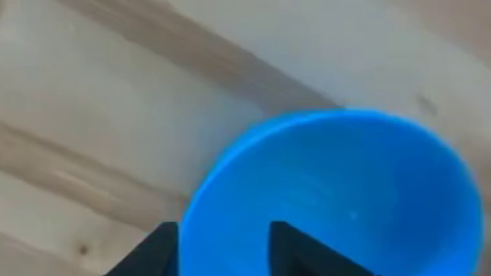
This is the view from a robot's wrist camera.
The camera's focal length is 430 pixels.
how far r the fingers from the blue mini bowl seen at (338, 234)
About 0.112m.
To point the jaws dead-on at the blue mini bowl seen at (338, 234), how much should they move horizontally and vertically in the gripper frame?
0.058m to the right; 0.043m down.
